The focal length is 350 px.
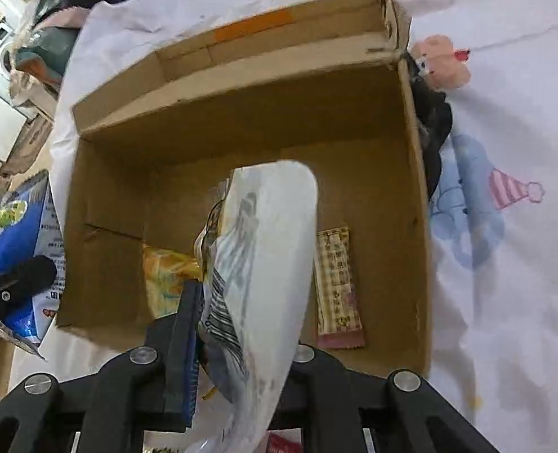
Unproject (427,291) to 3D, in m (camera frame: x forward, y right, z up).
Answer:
(0.162, 0.075, -0.033)

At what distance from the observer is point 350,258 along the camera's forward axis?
0.891 feet

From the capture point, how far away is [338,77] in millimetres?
202

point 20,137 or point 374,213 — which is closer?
point 374,213

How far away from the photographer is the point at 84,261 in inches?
11.01

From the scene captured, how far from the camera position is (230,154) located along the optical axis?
0.325 meters

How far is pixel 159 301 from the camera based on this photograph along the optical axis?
0.933ft

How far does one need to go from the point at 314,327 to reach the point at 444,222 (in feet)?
0.444

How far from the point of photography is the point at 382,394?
0.248ft

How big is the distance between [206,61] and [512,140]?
0.349m

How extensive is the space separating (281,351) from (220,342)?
0.077 ft

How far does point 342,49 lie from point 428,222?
15.4cm

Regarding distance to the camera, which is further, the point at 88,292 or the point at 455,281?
the point at 88,292

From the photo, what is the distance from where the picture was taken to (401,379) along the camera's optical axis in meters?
0.076

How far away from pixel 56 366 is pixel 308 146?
0.381 meters

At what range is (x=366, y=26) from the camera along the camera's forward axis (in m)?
0.316

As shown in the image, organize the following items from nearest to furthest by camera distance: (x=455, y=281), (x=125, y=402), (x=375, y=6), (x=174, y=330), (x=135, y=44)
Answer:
1. (x=125, y=402)
2. (x=174, y=330)
3. (x=455, y=281)
4. (x=375, y=6)
5. (x=135, y=44)

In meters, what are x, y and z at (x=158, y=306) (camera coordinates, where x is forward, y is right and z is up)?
(0.285, -0.103, -0.071)

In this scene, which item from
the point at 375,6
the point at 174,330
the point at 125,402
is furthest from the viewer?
the point at 375,6

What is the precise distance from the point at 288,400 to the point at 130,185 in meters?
0.319

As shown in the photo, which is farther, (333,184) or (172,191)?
(172,191)

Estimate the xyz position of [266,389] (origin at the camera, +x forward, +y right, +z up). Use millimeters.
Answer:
(70, -2, -36)

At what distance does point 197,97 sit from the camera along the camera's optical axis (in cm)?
22.7
